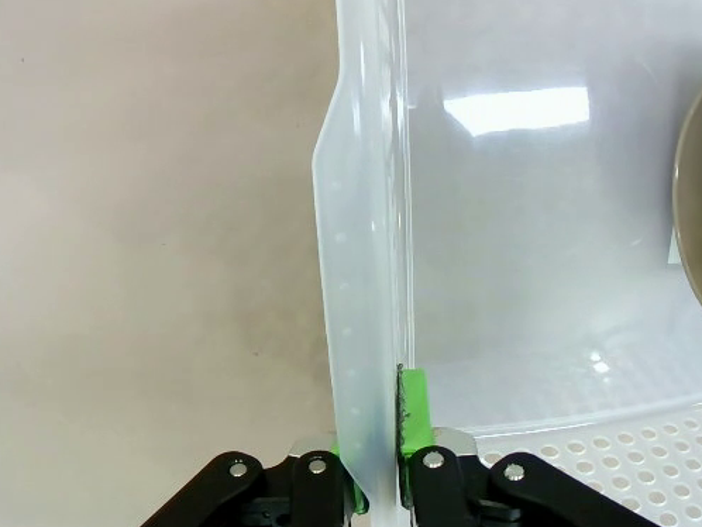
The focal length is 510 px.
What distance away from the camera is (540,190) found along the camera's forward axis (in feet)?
0.527

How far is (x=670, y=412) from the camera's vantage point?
0.626 feet

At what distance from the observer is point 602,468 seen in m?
0.175

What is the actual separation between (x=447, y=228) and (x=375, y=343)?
0.249 ft

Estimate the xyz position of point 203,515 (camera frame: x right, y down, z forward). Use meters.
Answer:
(-0.028, 0.047, 0.085)

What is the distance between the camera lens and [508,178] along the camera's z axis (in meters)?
0.159

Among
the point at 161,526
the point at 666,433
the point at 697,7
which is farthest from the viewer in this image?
the point at 666,433

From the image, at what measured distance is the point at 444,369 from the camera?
0.607 feet

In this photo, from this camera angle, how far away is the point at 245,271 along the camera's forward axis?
0.572 ft

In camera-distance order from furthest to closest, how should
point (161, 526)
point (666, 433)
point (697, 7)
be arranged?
point (666, 433) > point (697, 7) > point (161, 526)

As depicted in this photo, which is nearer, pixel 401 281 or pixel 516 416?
pixel 401 281

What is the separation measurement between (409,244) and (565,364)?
0.080m

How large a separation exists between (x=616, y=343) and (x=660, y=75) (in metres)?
0.103

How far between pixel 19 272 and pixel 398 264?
0.151 meters

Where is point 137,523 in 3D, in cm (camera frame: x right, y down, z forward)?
(-11.2, 13.6, 22.7)

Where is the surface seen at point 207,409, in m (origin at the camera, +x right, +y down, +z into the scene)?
(-0.058, 0.059, 0.197)

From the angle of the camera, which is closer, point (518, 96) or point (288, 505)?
point (288, 505)

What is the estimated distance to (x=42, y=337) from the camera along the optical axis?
18.8 centimetres

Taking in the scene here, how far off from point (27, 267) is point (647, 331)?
0.249 meters

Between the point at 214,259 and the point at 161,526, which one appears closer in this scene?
the point at 161,526

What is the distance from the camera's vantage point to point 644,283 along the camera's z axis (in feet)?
0.565

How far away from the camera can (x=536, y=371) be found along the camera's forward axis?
0.185m

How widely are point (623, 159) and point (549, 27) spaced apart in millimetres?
53
